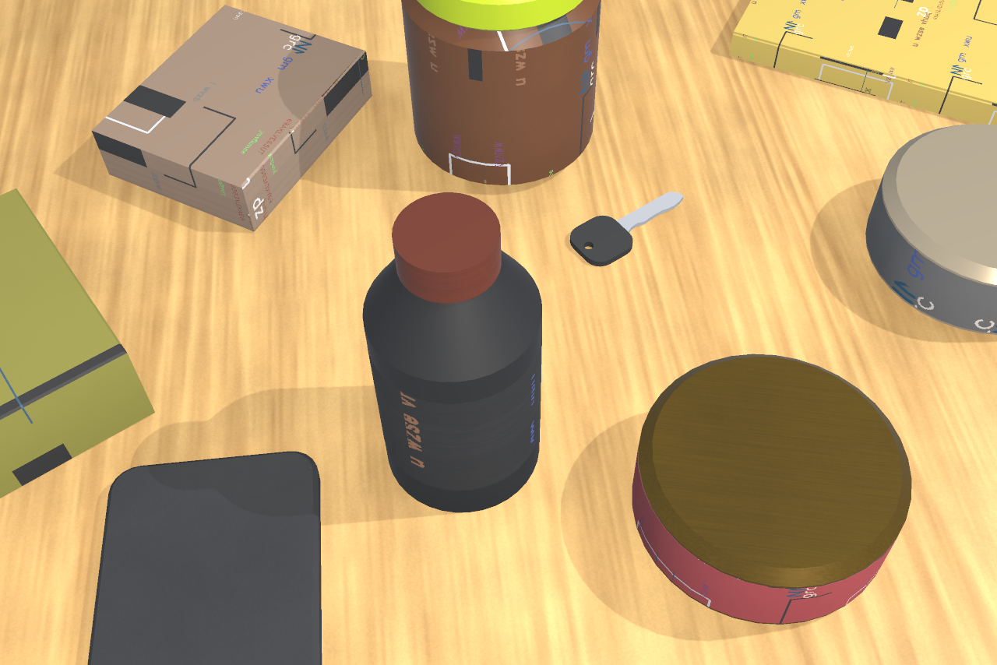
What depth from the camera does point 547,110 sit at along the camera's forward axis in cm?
44.1

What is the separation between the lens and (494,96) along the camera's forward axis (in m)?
0.430

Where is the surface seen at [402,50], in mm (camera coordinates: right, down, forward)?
(-45, -133, 532)

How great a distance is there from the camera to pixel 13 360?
1.236 ft

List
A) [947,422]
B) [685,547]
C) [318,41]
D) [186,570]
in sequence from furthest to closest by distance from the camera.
1. [318,41]
2. [947,422]
3. [186,570]
4. [685,547]

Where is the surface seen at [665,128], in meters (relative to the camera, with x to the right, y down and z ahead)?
(0.074, -0.090, 0.495)

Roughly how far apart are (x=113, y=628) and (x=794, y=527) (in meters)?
0.211

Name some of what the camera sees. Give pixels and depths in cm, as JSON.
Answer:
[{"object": "bottle", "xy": [456, 357], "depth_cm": 31.8}, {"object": "can", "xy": [769, 488], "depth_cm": 34.5}]

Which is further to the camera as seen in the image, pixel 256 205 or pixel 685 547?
pixel 256 205

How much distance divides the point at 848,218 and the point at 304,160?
0.747ft

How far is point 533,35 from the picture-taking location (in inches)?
16.27

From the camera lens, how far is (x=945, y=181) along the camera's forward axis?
0.424m

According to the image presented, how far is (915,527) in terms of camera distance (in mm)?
375

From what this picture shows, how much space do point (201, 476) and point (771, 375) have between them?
19.4cm

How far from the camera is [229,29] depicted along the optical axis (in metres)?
0.501

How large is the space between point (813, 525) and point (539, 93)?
194 millimetres

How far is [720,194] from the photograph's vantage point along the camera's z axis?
18.52 inches

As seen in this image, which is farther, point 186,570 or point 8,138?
point 8,138
